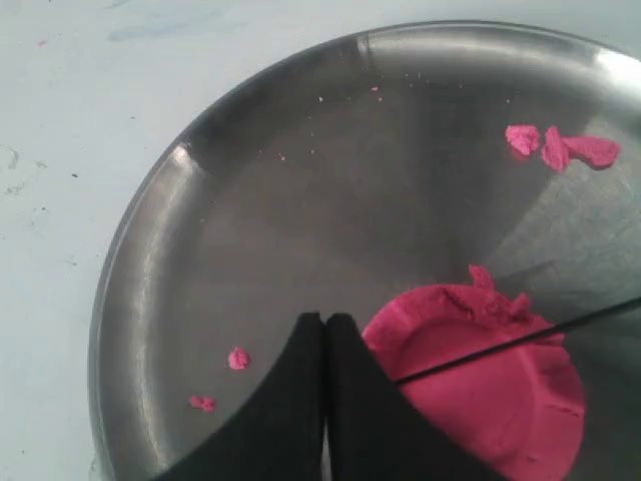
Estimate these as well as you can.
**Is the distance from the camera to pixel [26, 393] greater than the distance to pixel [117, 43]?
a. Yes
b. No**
b. No

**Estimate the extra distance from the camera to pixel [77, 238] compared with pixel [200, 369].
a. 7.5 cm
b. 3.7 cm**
b. 3.7 cm

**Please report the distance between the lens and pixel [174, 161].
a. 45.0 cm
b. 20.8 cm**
b. 20.8 cm

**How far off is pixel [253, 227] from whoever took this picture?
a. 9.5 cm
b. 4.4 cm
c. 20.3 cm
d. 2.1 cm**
c. 20.3 cm

